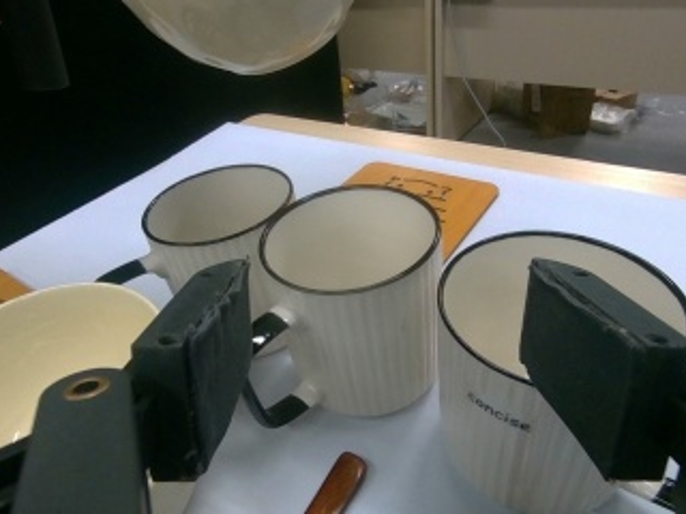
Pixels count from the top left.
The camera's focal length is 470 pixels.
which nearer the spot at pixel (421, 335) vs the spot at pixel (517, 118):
the spot at pixel (421, 335)
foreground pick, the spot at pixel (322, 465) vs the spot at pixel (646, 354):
the spot at pixel (646, 354)
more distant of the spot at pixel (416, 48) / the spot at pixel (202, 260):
the spot at pixel (416, 48)
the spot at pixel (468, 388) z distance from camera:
169 millimetres
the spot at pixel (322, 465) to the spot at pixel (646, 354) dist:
199 millimetres
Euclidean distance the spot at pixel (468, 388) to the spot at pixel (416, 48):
1789 millimetres
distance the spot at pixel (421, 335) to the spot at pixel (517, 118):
2167 millimetres
